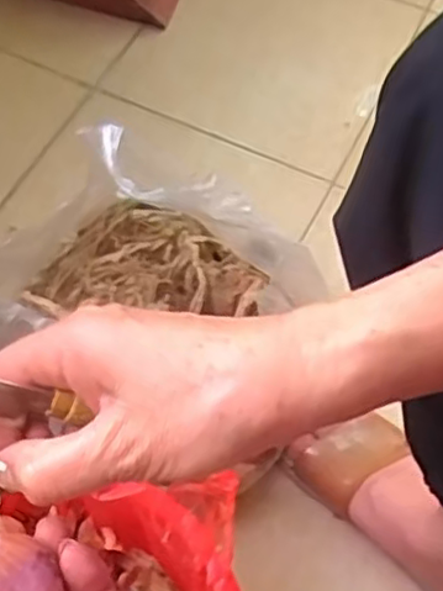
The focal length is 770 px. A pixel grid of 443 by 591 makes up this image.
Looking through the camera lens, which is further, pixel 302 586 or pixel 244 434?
pixel 302 586

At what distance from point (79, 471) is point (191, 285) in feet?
1.339

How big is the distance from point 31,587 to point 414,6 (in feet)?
3.128

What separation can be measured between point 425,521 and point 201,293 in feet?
0.789

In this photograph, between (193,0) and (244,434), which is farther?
(193,0)

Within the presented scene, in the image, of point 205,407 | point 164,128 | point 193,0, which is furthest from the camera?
point 193,0

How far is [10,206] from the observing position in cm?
80.5

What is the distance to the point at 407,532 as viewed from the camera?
22.82 inches

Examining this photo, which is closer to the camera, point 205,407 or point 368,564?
point 205,407

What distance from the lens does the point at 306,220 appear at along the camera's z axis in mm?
855

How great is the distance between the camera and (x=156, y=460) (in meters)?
0.237

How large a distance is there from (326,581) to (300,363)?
459mm

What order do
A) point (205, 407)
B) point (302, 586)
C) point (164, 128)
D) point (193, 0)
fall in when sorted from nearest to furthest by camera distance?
point (205, 407) → point (302, 586) → point (164, 128) → point (193, 0)

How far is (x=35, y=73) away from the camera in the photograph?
2.976 ft

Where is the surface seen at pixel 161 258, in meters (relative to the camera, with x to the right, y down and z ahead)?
(-0.054, -0.032, 0.678)

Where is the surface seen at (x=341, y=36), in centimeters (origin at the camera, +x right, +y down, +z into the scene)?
(14.3, -31.4, 97.1)

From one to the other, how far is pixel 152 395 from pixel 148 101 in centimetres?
71.0

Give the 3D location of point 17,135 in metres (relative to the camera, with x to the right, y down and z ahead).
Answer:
(-0.231, -0.181, 0.861)

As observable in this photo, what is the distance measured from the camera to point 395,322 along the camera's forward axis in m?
0.242

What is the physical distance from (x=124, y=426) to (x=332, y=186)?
64.9 centimetres

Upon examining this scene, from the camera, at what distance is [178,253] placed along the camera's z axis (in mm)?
661

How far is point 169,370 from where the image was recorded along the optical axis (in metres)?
0.239

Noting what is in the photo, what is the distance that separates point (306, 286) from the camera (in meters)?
0.583
